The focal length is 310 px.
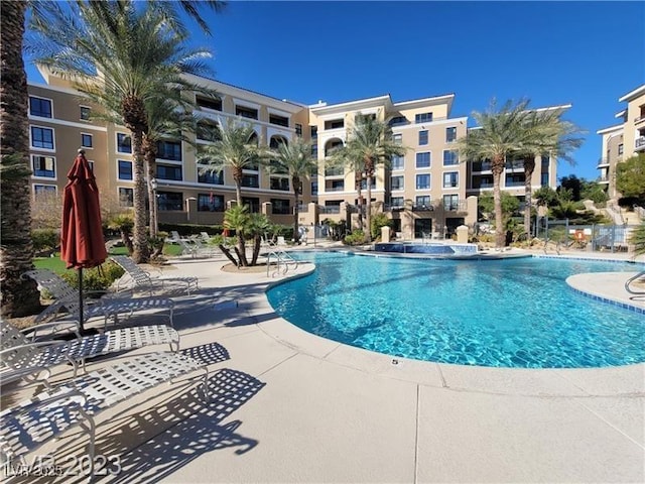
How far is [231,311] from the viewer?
6.29 metres

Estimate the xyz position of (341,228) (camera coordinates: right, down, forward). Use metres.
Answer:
(1.89, -1.38, 31.55)

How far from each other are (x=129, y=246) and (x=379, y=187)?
31591mm

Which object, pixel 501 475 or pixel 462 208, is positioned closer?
pixel 501 475

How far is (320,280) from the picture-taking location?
11094 mm

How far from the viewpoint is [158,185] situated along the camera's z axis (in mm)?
33594

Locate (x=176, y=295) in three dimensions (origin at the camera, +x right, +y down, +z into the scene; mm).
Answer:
(-3560, 1318, 7617)

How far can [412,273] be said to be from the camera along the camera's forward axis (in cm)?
1266

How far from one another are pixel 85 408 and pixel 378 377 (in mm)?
2703

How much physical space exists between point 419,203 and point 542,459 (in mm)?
39226

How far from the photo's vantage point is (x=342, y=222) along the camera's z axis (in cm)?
3241

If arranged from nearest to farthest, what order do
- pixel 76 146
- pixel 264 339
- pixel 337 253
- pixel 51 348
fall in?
1. pixel 51 348
2. pixel 264 339
3. pixel 337 253
4. pixel 76 146

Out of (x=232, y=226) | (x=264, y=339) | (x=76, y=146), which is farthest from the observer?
(x=76, y=146)

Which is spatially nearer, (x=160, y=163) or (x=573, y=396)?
(x=573, y=396)

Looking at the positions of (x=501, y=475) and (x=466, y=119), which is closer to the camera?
(x=501, y=475)

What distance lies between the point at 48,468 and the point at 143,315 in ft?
12.8

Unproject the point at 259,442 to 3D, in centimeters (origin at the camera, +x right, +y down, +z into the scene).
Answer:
(-51, 161, 251)

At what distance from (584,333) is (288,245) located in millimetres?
20968

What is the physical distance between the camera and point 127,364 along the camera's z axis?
2.94 metres

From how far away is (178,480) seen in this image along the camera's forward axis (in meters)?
2.16

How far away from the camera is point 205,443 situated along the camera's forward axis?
2.51 meters

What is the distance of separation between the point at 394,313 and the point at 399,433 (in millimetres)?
4820

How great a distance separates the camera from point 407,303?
8188 millimetres
